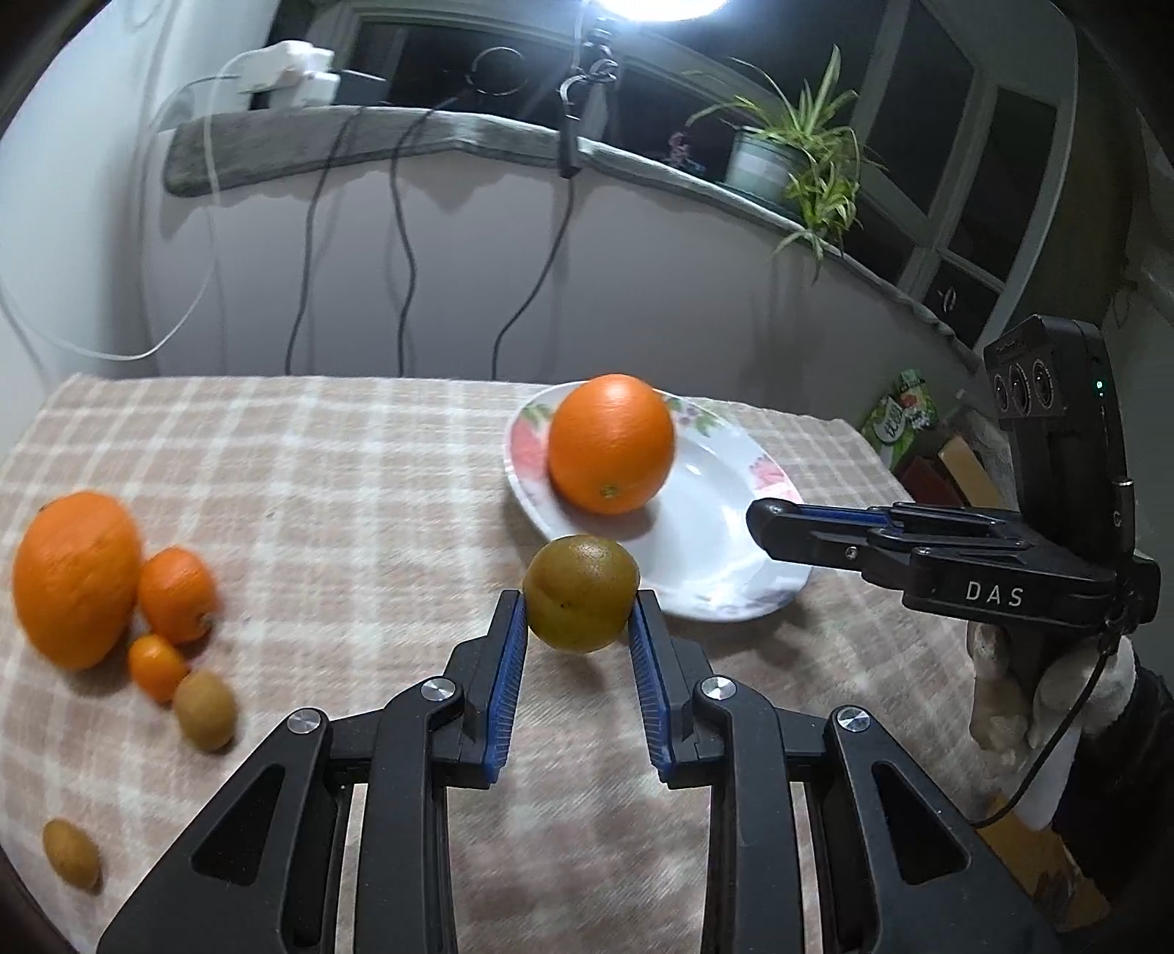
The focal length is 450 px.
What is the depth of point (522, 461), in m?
0.215
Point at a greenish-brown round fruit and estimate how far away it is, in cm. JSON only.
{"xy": [582, 591], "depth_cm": 10.9}
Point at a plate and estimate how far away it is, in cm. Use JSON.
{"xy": [704, 544], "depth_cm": 24.2}
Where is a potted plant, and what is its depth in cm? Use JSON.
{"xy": [778, 155], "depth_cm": 43.3}
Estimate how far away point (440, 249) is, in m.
0.394
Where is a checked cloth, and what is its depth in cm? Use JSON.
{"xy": [330, 469], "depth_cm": 21.1}
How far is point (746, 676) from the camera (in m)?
0.186
